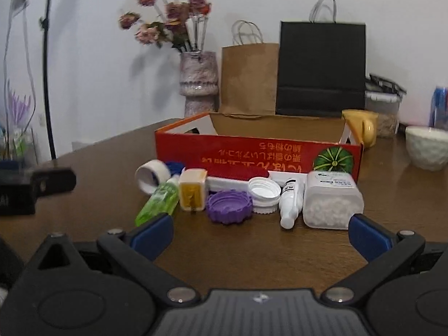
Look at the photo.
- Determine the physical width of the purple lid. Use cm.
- Roughly 5.2 cm
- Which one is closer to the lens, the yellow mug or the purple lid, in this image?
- The purple lid
